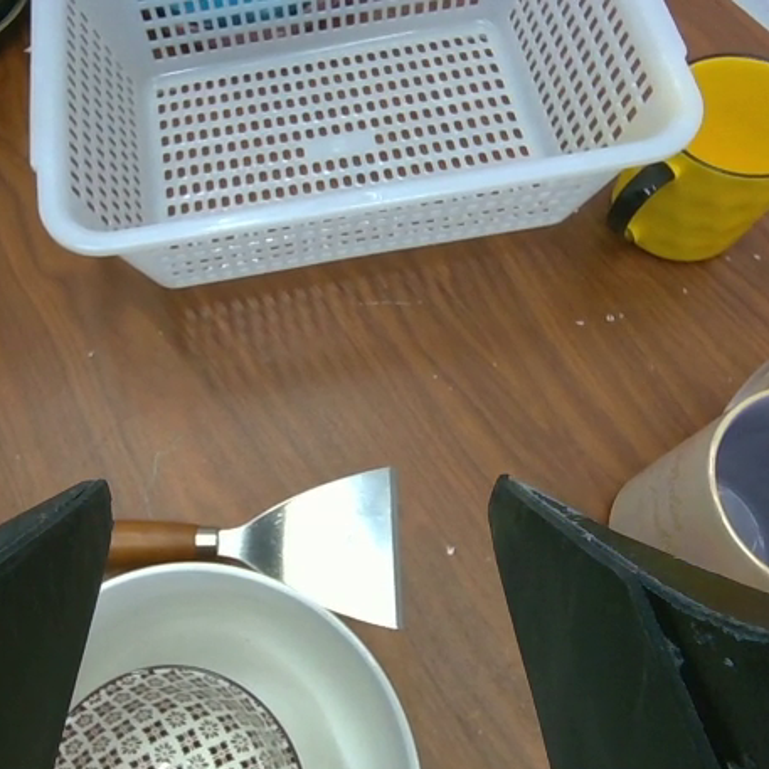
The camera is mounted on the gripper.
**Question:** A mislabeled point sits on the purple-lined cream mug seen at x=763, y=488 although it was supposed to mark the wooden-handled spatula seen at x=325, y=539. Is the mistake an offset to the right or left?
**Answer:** right

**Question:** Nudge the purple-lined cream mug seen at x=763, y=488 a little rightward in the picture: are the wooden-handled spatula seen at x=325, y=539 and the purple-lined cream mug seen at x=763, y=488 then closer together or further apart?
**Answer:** further apart

